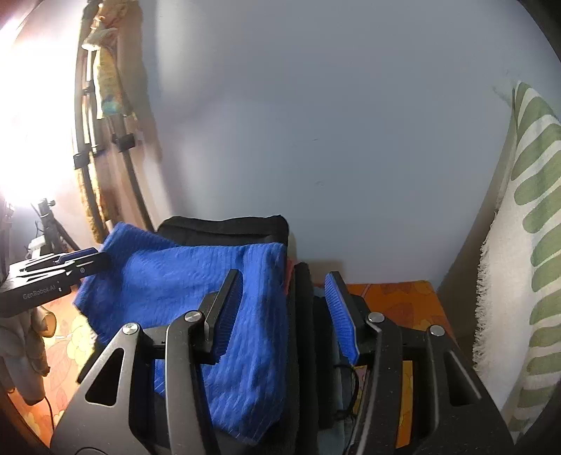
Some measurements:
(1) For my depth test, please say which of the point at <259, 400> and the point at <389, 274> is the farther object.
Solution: the point at <389, 274>
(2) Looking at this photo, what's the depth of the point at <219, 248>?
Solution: 18.3cm
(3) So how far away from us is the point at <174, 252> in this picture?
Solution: 18.9cm
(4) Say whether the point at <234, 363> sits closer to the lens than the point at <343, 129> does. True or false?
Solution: true
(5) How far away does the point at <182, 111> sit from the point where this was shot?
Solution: 22.1cm
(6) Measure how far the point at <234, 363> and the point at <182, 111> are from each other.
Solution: 26.4cm
